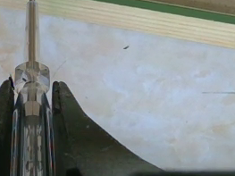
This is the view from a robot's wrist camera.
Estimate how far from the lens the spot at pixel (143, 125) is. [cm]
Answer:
29.5 cm
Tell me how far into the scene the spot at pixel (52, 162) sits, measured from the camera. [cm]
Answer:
10.6 cm
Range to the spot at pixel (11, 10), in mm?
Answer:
225 mm
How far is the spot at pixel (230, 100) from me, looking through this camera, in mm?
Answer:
270 mm
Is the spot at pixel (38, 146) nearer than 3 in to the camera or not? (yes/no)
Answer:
no
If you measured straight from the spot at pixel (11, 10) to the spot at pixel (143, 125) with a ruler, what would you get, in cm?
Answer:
13.0 cm
